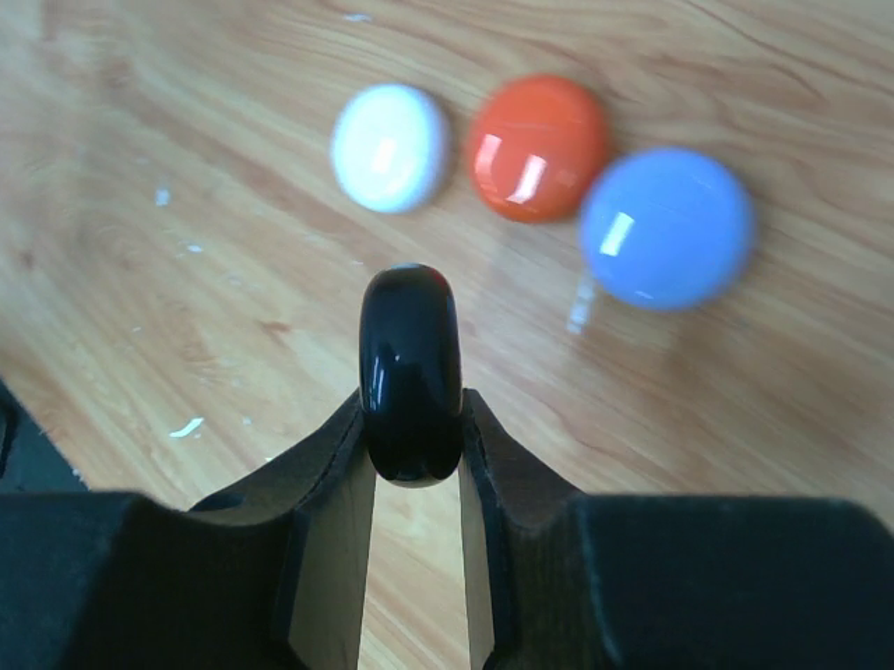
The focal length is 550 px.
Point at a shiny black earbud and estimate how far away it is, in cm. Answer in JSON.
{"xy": [411, 377], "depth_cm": 10.3}
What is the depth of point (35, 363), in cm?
41.2
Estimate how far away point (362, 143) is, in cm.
21.3
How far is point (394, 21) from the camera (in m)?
0.22
